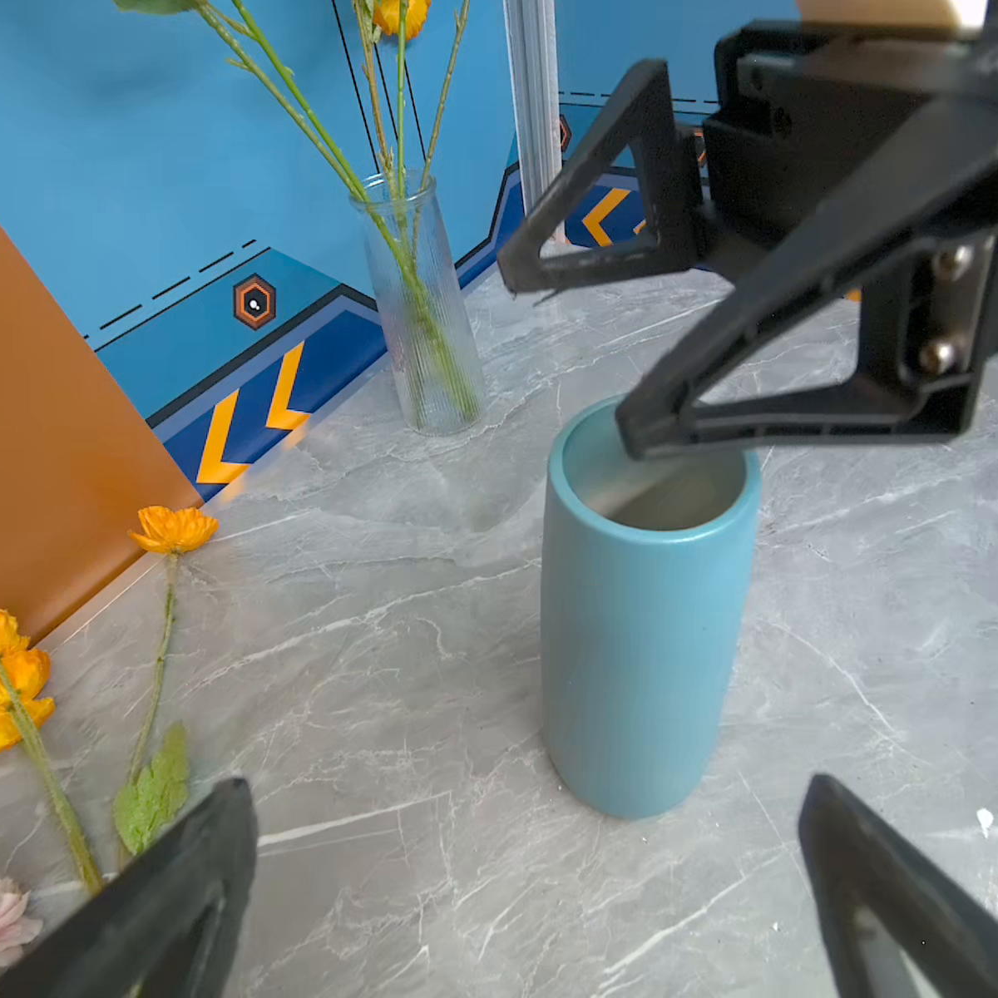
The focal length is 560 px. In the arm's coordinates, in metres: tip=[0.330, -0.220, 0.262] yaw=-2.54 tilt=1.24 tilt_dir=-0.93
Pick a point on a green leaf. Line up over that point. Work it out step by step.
Green leaf: pixel (147, 805)
Going straight down, the gripper lands at: (582, 983)
Error right in the image ≈ -0.255 m
Error up in the image ≈ 0.082 m
Image right, in the arm's axes = (cos(yaw), sin(yaw)) = (cos(-2.54), sin(-2.54)) = (-0.824, -0.566)
Image up, in the arm's axes = (-sin(yaw), cos(yaw)) = (0.566, -0.824)
Move = error right × image right + error up × image up = -0.255 × (-0.824, -0.566) + 0.082 × (0.566, -0.824) = (0.257, 0.077) m
New position = tip + move = (0.330, -0.220) + (0.257, 0.077) = (0.587, -0.143) m
Length of the move = √(0.257² + 0.077²) = 0.268 m
Lined up to begin with (within 0.02 m)? 0.268 ≥ 0.02, so no
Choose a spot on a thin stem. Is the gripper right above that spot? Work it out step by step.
Thin stem: pixel (64, 812)
Going straight down, the gripper lands at: (582, 983)
Error right in the image ≈ -0.313 m
Error up in the image ≈ 0.083 m
Image right, in the arm's axes = (cos(yaw), sin(yaw)) = (cos(-2.54), sin(-2.54)) = (-0.824, -0.566)
Image up, in the arm's axes = (-sin(yaw), cos(yaw)) = (0.566, -0.824)
Move = error right × image right + error up × image up = -0.313 × (-0.824, -0.566) + 0.083 × (0.566, -0.824) = (0.305, 0.109) m
New position = tip + move = (0.330, -0.220) + (0.305, 0.109) = (0.635, -0.111) m
Length of the move = √(0.305² + 0.109²) = 0.324 m
Lined up (within 0.02 m)? 0.324 ≥ 0.02, so no
